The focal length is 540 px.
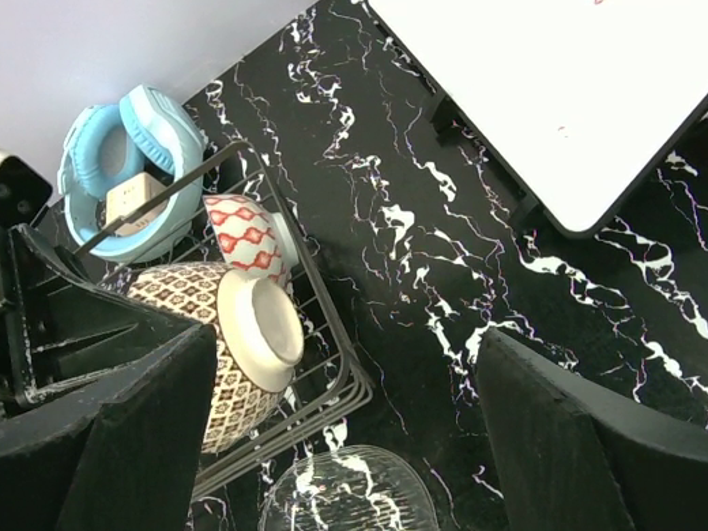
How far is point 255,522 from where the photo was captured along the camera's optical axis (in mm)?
444

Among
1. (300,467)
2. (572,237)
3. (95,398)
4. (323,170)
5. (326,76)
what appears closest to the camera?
(95,398)

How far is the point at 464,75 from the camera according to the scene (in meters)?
0.484

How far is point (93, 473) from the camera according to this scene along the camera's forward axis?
0.260 ft

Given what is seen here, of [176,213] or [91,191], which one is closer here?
[176,213]

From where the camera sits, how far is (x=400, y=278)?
47.8cm

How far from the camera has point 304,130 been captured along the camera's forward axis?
1.974ft

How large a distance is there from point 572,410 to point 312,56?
0.629 metres

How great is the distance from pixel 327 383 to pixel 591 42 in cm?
33.4

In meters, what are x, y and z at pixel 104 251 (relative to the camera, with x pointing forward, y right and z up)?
(0.600, -0.284, 0.016)

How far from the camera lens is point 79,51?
61.0 centimetres

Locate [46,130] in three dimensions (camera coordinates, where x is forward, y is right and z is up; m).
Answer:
(0.669, -0.390, 0.172)

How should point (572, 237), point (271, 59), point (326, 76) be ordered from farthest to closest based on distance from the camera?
point (271, 59) → point (326, 76) → point (572, 237)

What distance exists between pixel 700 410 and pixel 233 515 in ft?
1.207

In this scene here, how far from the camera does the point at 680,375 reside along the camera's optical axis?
0.360 metres

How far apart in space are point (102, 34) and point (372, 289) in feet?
1.433

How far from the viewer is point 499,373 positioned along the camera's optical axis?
12.7 cm

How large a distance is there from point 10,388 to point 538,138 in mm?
382

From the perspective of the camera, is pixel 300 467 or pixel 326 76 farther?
pixel 326 76

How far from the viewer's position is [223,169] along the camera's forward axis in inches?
24.92

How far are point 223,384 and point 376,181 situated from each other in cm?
31.2

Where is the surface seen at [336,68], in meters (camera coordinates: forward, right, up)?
(0.620, -0.020, 0.228)

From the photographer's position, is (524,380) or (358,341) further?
(358,341)
